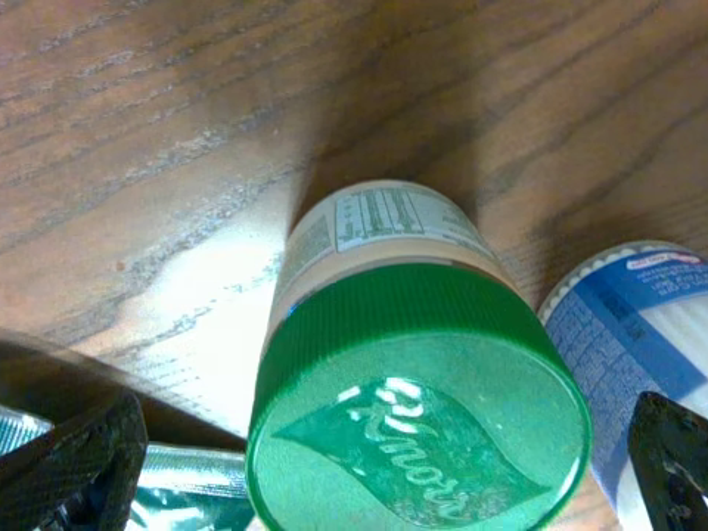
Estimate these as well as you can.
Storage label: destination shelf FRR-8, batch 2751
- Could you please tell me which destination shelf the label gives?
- The label gives the destination shelf as FRR-8.
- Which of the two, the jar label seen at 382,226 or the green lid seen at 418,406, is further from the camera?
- the jar label
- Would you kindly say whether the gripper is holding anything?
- The gripper's black fingers are spread apart and don't appear to be holding anything.
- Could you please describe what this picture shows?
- A wrist or gripper camera looks down at a Knorr container with a green lid on a wood-grain surface, with a blue and white container on the right, a shiny silver and green package at the lower left, and black gripper fingers at both sides.
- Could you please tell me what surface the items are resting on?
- A brown wood-grain surface.
